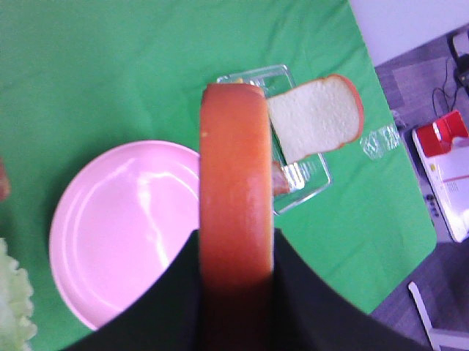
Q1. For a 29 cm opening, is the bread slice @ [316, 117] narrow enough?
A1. Yes.

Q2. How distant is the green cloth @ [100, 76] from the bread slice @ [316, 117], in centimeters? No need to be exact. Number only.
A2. 28

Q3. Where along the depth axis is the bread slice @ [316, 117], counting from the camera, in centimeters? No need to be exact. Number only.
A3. 50

